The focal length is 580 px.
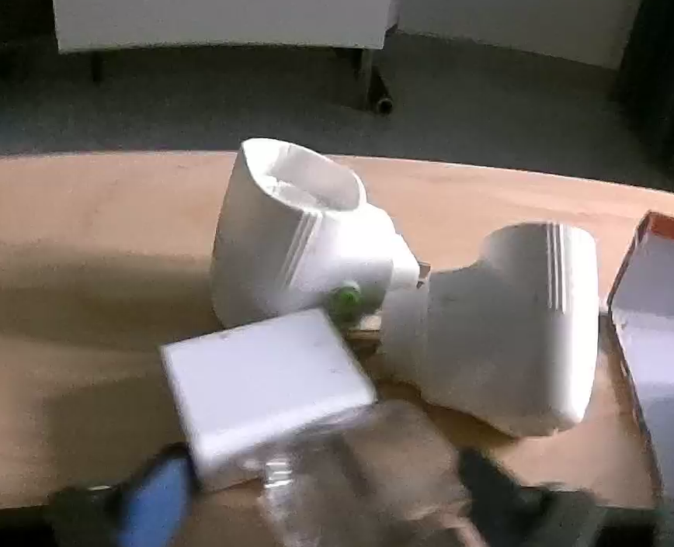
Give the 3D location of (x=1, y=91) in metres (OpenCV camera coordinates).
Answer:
(-0.792, -0.451, 1.171)

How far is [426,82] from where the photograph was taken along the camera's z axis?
1.344 metres

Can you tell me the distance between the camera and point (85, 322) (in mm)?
205

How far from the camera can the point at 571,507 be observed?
86 millimetres

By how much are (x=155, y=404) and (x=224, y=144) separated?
36.26 inches

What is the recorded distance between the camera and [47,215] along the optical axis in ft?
0.826

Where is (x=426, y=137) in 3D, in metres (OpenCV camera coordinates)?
(0.179, -0.274, 1.138)

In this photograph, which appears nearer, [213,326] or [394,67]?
[213,326]

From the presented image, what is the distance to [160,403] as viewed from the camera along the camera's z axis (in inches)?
7.17

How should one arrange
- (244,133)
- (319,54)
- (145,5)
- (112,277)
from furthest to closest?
(319,54), (244,133), (145,5), (112,277)

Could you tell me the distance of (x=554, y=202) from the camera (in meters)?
0.301

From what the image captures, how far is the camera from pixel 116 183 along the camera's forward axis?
275mm

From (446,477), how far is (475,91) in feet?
4.415

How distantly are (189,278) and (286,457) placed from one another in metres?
0.114

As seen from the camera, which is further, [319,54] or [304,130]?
[319,54]

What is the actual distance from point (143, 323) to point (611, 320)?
0.197 meters

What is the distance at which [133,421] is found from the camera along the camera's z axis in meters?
0.175

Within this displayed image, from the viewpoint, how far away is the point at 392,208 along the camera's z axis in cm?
27.9

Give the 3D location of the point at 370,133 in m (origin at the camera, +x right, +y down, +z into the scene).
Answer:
(0.067, -0.278, 1.124)

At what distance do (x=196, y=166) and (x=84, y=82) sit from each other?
3.679 feet

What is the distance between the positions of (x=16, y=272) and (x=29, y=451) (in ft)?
0.303

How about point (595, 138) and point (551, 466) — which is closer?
point (551, 466)

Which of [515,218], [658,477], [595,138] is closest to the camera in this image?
[658,477]
